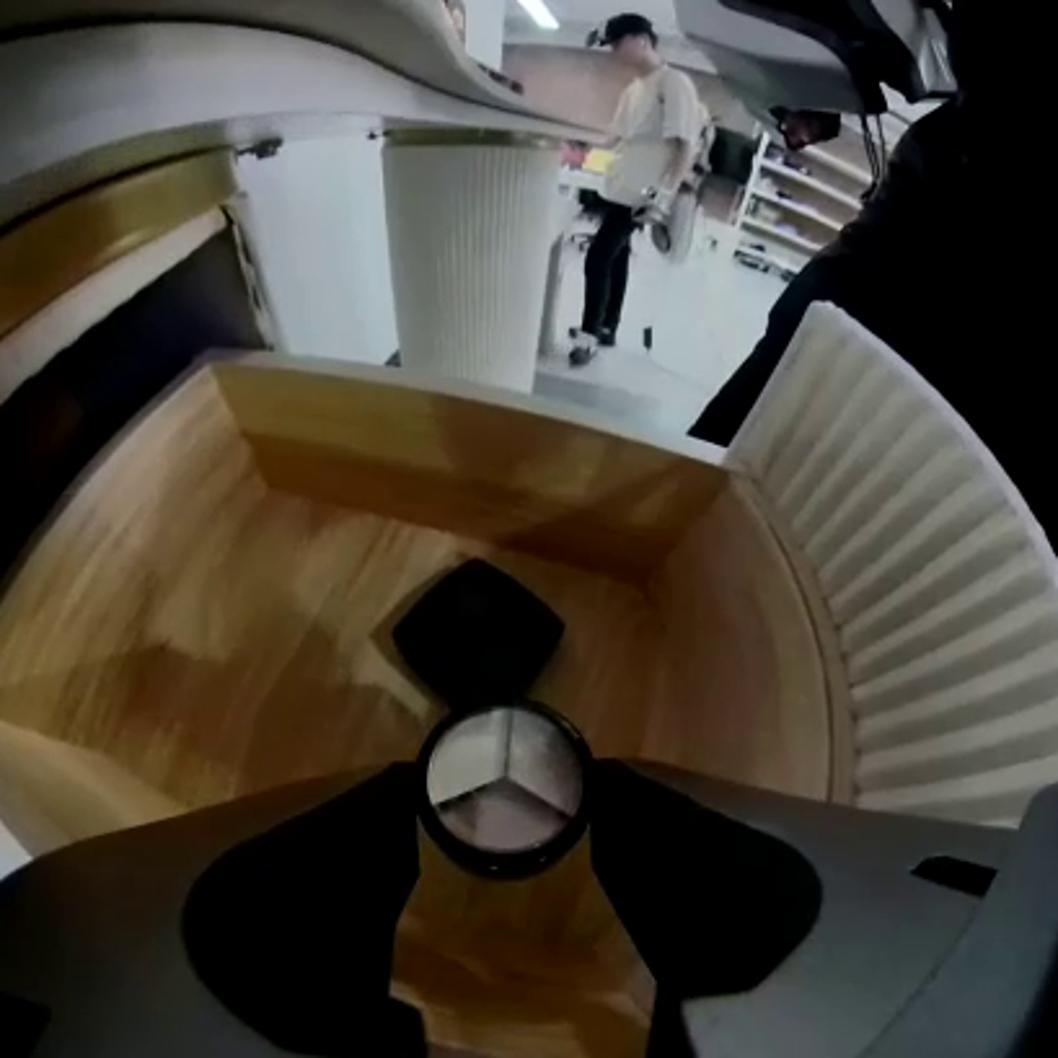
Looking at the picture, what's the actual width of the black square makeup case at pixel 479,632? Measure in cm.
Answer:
7.4 cm.
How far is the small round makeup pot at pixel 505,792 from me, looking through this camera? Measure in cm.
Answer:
9.7 cm.
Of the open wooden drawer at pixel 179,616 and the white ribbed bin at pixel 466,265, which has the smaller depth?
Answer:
The open wooden drawer.
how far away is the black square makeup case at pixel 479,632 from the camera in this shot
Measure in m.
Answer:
0.195 m.
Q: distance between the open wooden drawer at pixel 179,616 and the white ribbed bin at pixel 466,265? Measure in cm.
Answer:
58.5 cm.
